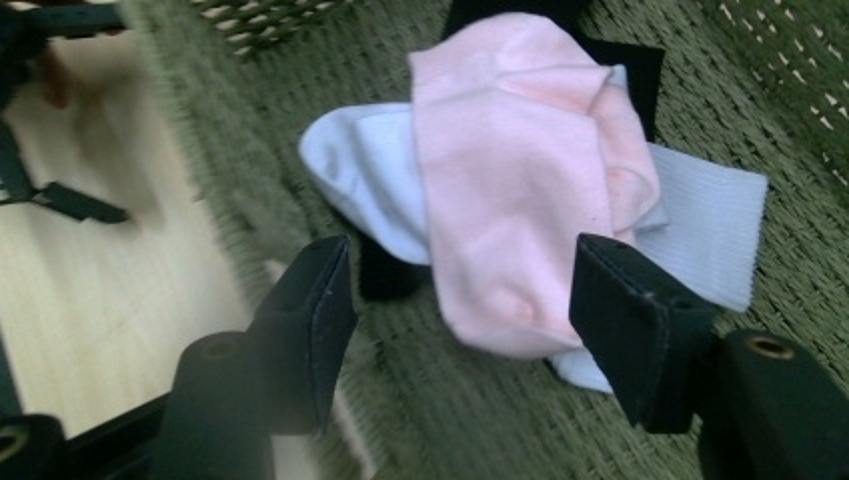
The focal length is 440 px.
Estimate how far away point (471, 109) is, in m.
0.196
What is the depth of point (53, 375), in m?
0.248
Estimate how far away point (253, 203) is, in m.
0.153
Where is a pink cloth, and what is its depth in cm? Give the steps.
Position in the image: (535, 159)
Endpoints: (428, 198), (652, 168)
Size in the image = sqrt((652 - 428)**2 + (198 - 168)**2) = 226 px
True size ~ 9.9 cm
Distance = focal length * true size / size in the image = 440 * 9.9 / 226 = 19.3 cm
